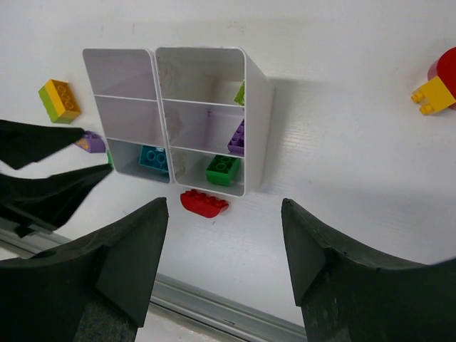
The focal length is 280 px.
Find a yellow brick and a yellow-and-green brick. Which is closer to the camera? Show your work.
Yellow brick: pixel (432, 96), depth ≈ 27.8 cm
Yellow-and-green brick: pixel (60, 100), depth ≈ 46.1 cm
Depths: 27.8 < 46.1
Closer: yellow brick
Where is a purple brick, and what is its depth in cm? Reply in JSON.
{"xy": [92, 142], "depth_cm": 45.2}
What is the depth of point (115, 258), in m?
0.09
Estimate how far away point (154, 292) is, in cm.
46.2
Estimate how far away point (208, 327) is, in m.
0.43
